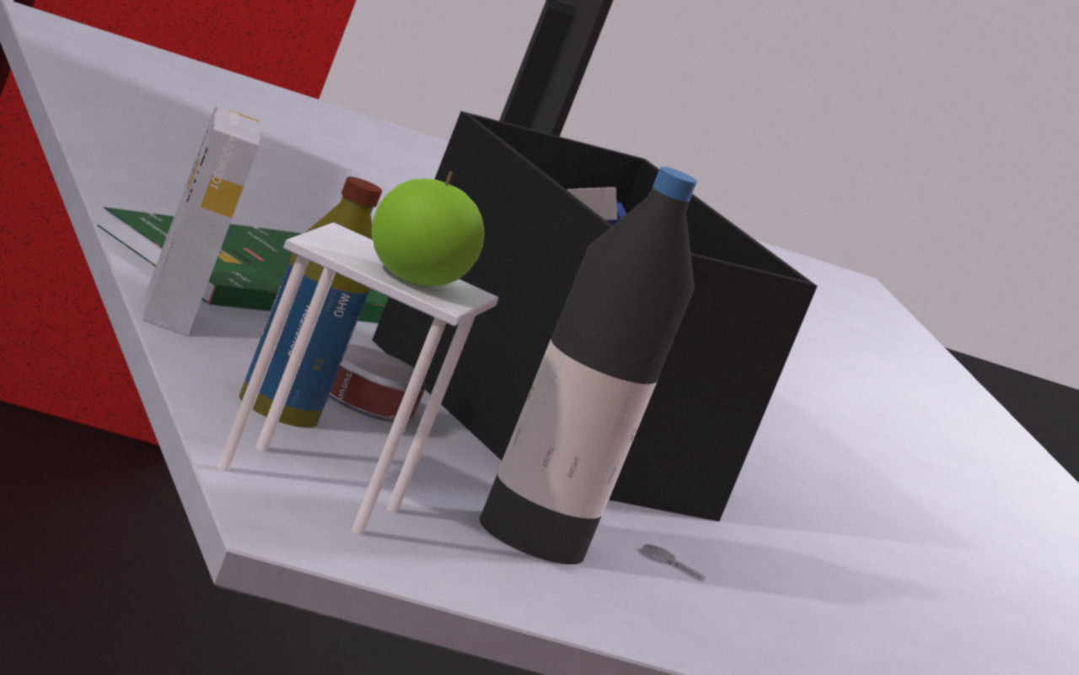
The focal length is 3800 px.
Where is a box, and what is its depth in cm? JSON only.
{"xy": [201, 220], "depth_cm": 311.1}
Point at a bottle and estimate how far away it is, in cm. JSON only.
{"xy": [596, 379], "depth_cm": 289.0}
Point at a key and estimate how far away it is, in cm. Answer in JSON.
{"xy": [668, 558], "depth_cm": 304.2}
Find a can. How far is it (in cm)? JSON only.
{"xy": [373, 383], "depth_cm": 310.5}
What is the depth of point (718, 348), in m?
3.14
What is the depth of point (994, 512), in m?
3.60
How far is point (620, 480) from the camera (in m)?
3.15
